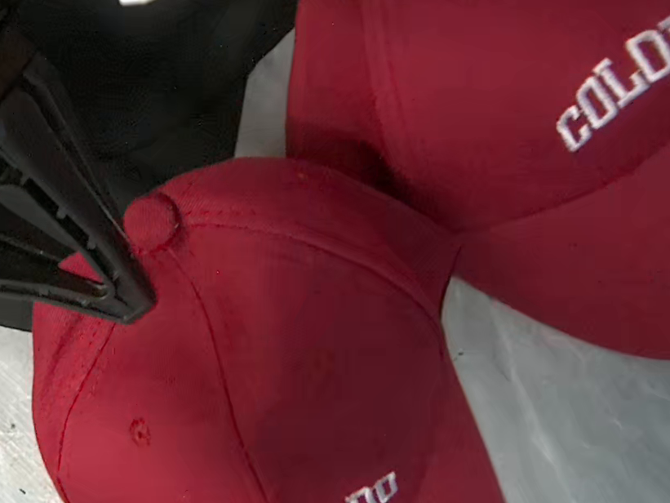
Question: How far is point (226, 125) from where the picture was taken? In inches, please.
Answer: 10.6 inches

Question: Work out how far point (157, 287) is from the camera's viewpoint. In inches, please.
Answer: 6.4 inches

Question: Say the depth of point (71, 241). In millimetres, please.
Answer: 140 millimetres

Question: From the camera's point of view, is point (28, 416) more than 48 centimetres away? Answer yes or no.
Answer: no

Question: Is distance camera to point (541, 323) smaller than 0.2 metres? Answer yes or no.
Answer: no

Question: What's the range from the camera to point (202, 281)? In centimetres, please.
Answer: 16.2 centimetres

